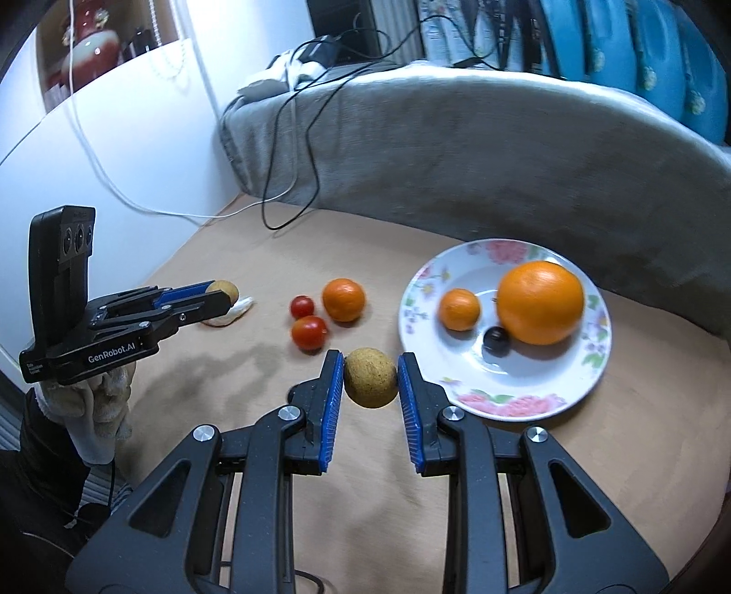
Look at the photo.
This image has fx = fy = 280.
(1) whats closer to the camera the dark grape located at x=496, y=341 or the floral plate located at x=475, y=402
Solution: the floral plate
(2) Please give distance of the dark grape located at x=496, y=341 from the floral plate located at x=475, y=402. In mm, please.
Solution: 56mm
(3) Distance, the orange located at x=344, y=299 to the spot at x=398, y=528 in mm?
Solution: 190mm
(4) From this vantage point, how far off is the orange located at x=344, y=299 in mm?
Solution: 248mm
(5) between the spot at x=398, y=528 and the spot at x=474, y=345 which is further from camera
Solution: the spot at x=474, y=345
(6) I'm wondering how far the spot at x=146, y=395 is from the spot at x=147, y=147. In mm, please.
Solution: 400mm
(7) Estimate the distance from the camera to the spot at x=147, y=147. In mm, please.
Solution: 329mm
